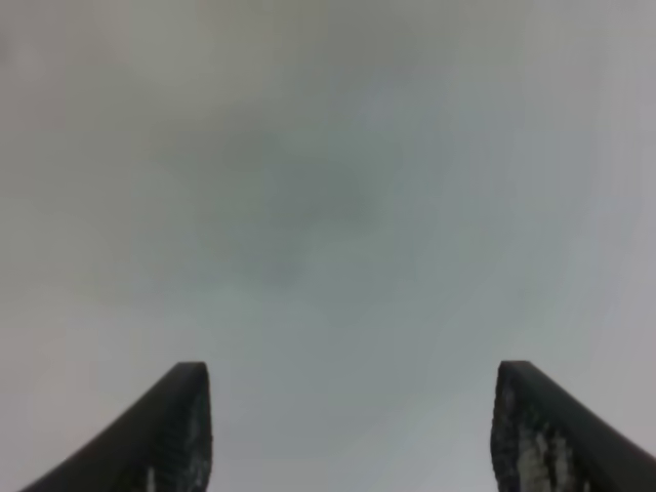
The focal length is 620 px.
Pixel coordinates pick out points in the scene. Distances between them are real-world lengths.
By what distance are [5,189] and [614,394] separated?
0.815 ft

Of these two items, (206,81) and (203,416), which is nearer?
(203,416)

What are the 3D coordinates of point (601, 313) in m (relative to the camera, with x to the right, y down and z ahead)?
(0.110, 0.027, 0.255)

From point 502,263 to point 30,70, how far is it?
0.638ft

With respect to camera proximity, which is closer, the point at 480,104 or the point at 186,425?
the point at 186,425

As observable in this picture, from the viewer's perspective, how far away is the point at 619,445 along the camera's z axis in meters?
0.087

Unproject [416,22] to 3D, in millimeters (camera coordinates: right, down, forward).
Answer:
(34, -89, 250)

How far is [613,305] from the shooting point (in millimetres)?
256

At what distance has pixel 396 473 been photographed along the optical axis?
245 millimetres

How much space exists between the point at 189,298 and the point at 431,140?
0.371 feet

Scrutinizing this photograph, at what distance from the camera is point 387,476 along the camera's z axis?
0.245m

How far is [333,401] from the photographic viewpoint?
243 mm

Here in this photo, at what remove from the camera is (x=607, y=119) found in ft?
0.847

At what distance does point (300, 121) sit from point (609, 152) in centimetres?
12.7

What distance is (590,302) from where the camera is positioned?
0.255 meters

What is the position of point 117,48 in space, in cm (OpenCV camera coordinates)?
(-8.0, -7.4, 23.5)

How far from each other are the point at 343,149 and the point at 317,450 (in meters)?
0.118

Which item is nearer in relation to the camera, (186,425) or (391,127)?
(186,425)

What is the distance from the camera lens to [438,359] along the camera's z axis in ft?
0.813

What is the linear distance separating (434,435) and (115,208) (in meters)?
0.151

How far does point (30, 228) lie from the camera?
0.232 m
